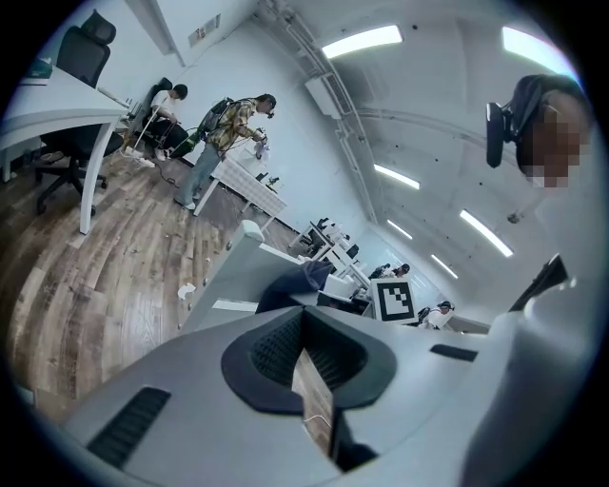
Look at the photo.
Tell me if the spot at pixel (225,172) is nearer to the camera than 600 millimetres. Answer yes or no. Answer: no
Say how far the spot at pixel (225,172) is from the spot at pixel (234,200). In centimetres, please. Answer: approximately 158.5 centimetres
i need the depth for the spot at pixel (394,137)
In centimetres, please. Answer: approximately 259.1 centimetres
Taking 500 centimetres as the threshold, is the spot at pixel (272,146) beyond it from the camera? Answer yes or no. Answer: no
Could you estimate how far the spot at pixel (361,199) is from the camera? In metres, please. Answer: approximately 5.486 metres
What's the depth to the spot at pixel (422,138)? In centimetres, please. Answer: approximately 200.9 centimetres
